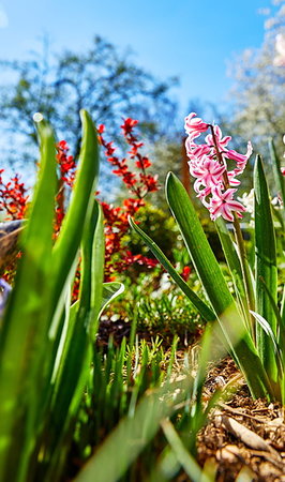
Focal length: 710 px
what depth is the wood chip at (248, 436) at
46.9cm
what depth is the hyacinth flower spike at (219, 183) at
56.8cm
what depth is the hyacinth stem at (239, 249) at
57.9cm
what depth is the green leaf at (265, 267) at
56.3cm
